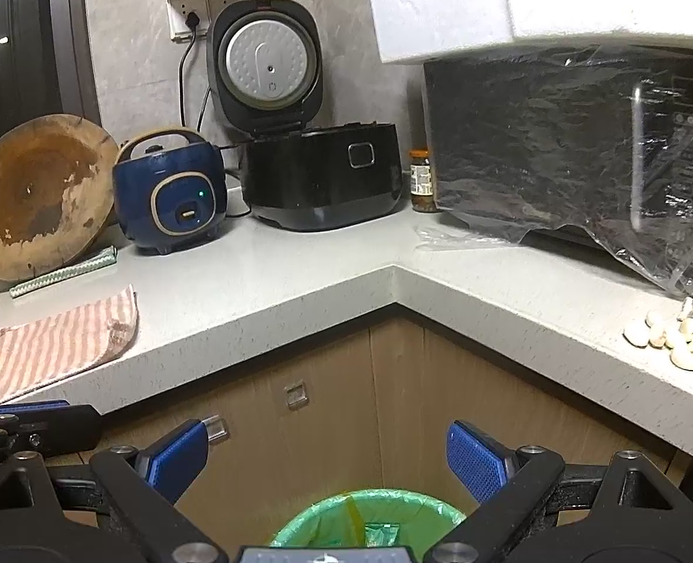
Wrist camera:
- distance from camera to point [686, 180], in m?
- 0.335 metres
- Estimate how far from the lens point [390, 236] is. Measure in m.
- 0.670 metres
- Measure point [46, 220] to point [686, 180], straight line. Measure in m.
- 1.017 metres
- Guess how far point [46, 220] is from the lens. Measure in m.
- 0.736 metres
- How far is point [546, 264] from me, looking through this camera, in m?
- 0.510 metres
